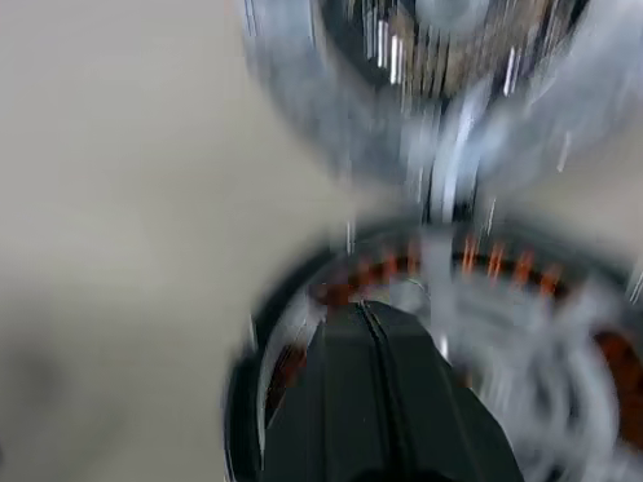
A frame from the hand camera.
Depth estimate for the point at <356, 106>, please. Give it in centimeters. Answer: 12.6 cm.
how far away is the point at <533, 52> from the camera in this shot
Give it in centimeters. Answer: 11.3 cm.
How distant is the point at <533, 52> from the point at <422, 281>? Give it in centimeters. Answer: 5.6 cm.
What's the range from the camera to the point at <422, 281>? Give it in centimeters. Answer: 12.2 cm.
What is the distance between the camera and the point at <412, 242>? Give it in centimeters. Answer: 12.5 cm.
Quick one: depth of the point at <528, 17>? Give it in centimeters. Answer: 11.4 cm.
